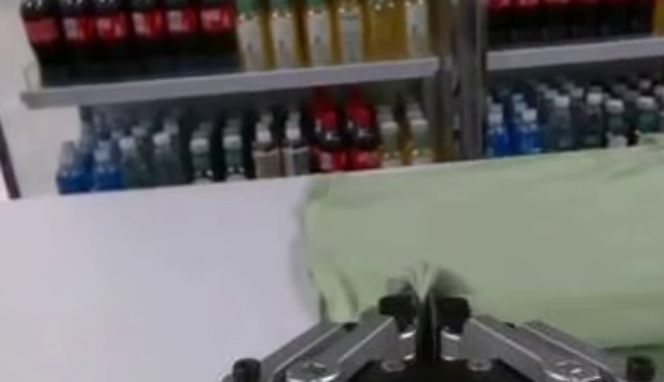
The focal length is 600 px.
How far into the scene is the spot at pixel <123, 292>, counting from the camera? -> About 40.7 cm.
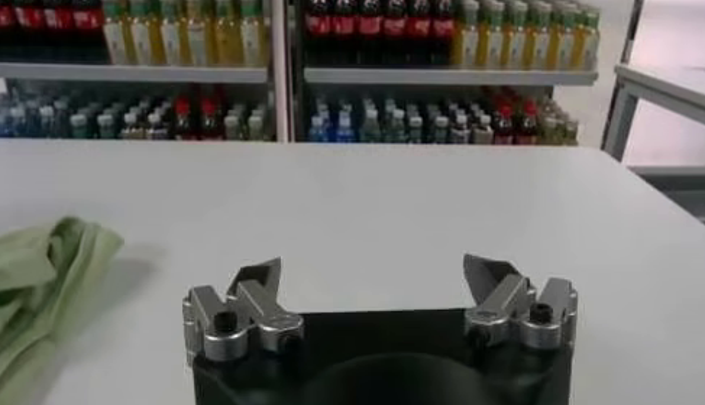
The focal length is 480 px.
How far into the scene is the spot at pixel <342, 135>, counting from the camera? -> About 143.5 cm.
